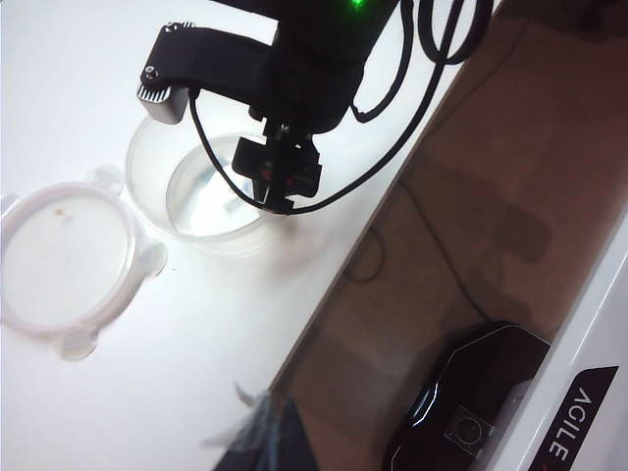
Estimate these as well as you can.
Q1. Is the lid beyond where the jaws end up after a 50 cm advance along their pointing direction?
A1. No

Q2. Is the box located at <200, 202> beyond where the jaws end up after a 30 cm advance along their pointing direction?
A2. Yes

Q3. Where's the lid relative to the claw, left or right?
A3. left

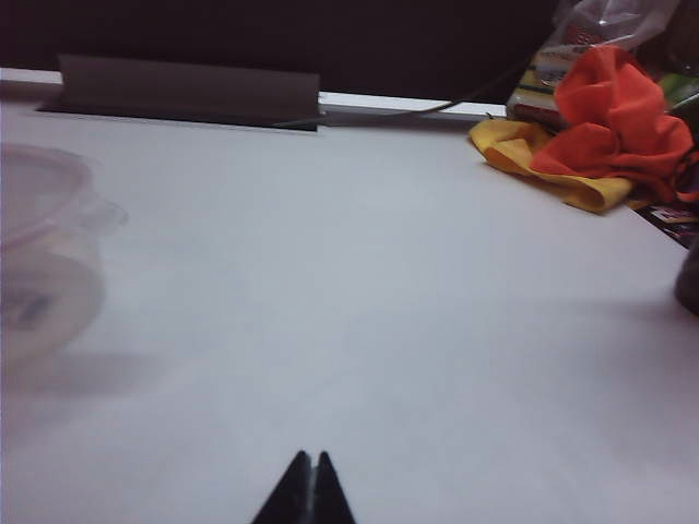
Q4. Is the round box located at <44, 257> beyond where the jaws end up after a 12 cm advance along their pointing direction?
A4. Yes

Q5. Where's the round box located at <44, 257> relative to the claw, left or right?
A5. left

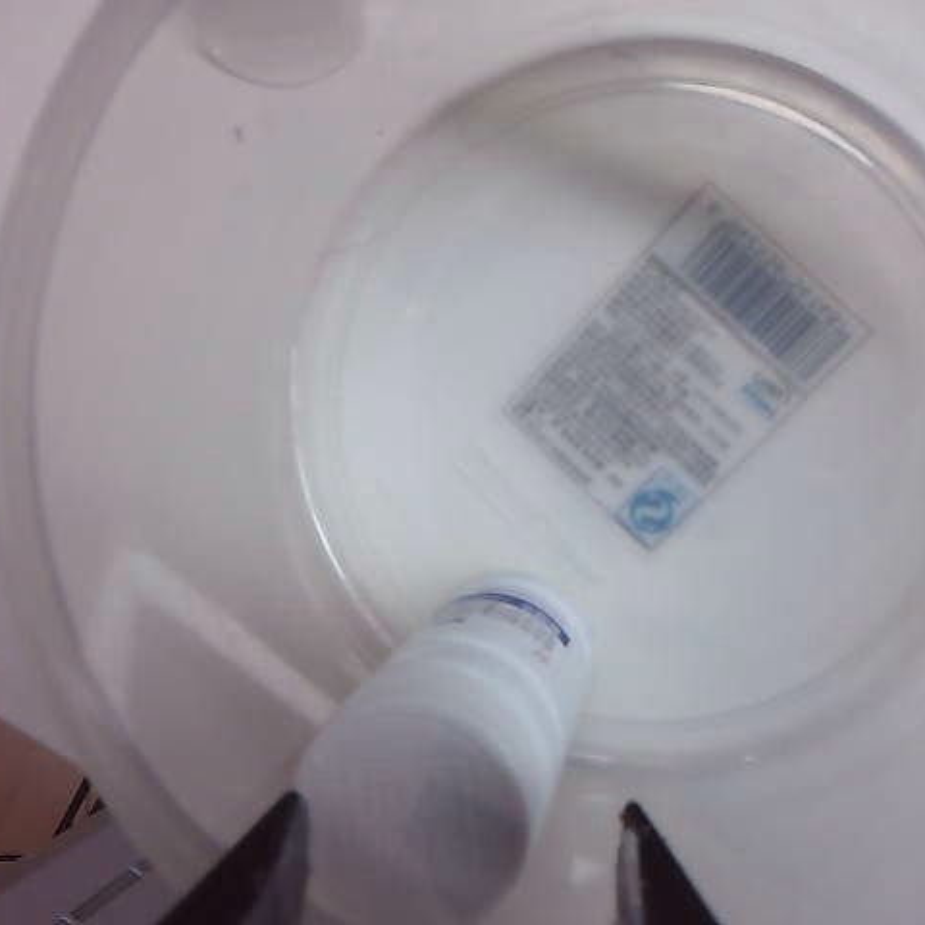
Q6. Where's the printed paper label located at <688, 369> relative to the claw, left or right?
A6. right

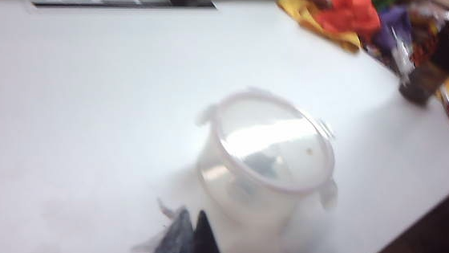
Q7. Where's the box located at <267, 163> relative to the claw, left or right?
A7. right

